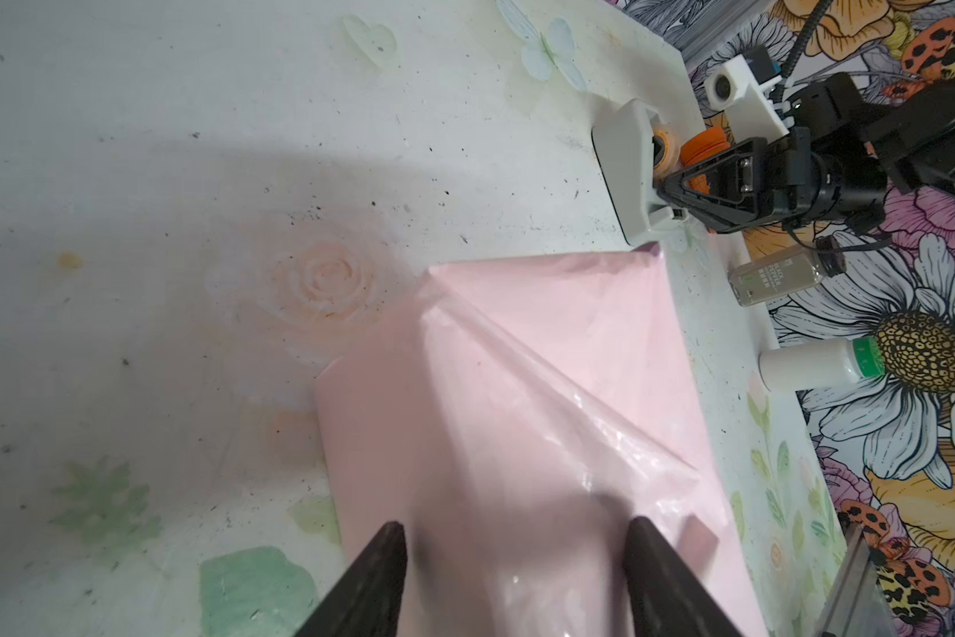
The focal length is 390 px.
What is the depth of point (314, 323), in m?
0.184
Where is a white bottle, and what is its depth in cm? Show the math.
Location: (837, 361)
Edge pixels: (817, 341), (824, 387)
Size in the image = √((824 − 817)² + (387 − 341)²) = 47 px
Real size ≈ 5.0 cm
Distance from the camera = focal length × real size / size in the image = 390 × 5.0 / 47 = 41.5 cm
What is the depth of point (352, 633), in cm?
6.5
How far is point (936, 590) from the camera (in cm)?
50.7
